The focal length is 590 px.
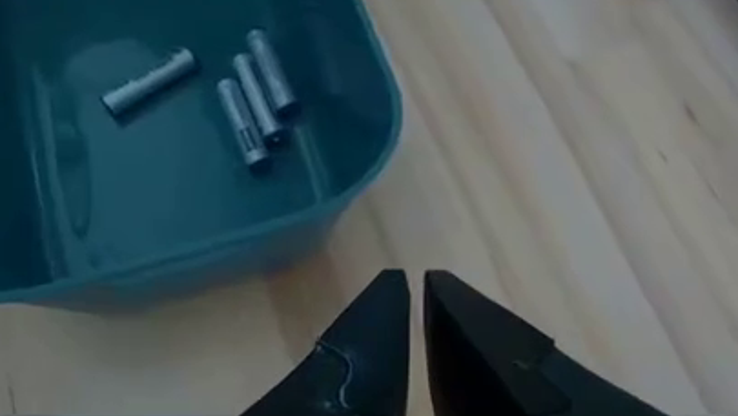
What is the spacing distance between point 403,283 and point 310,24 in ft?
0.524

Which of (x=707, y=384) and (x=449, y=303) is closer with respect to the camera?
(x=449, y=303)

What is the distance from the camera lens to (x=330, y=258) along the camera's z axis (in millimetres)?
237

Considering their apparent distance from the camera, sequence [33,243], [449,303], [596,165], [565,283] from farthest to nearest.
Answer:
[596,165] > [565,283] > [33,243] > [449,303]

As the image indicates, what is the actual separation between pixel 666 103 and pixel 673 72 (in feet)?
0.064

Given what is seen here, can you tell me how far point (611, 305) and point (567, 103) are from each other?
9.4cm

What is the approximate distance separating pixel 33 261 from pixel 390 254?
134 mm

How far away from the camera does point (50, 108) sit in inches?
9.65

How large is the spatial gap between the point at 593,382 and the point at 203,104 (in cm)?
21.9

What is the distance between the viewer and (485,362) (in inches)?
2.79

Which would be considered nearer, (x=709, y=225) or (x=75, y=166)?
(x=75, y=166)

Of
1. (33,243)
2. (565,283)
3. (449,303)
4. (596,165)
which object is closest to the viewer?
(449,303)

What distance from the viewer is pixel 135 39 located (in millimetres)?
261

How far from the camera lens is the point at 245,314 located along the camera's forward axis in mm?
225

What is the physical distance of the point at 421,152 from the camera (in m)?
0.258

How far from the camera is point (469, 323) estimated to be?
0.270 ft

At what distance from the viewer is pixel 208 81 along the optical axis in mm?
257

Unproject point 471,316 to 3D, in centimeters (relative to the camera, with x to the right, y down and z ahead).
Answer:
(1.4, 1.5, 8.5)

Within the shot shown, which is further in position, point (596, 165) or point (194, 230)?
point (596, 165)

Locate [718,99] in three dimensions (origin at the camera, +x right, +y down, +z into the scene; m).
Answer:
(0.167, -0.052, 0.284)

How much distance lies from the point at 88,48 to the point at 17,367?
0.447 ft

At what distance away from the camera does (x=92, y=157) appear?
0.239 meters

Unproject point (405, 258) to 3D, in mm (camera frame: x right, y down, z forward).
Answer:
(14, 20, 240)
